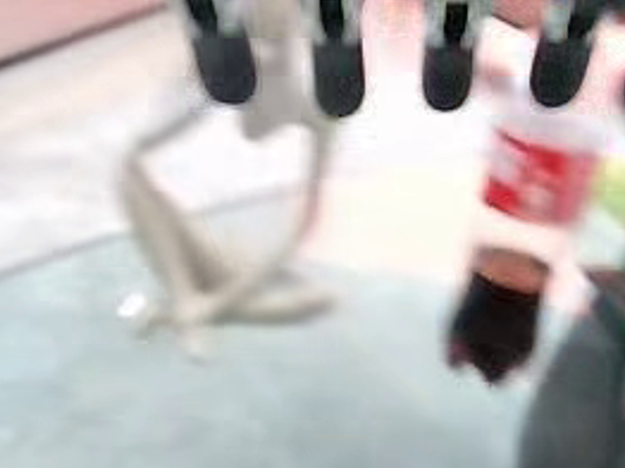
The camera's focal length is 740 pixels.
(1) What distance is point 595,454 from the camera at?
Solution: 35.5 cm from the camera.
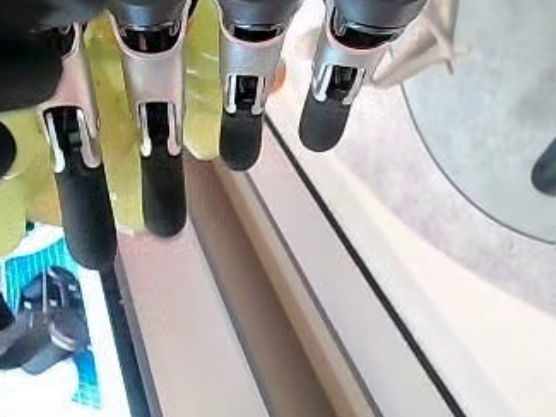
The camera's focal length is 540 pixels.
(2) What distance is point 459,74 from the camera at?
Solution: 77.6 cm from the camera.
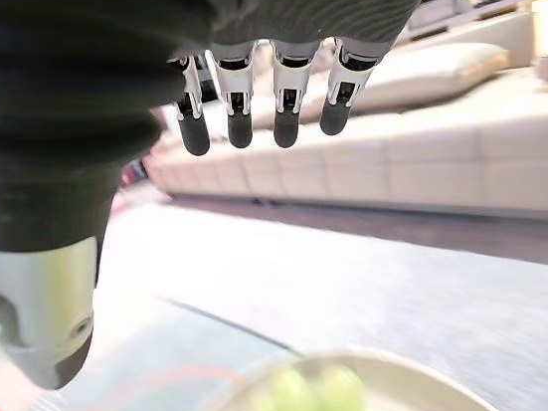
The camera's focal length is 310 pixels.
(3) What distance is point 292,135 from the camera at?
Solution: 20.3 cm from the camera.
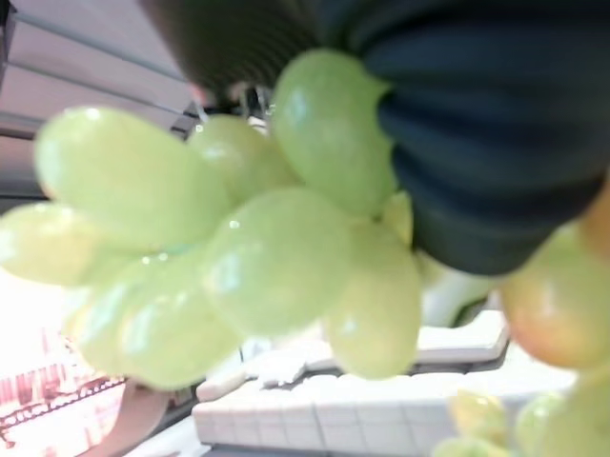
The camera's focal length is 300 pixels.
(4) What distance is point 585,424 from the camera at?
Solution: 6.3 cm from the camera.
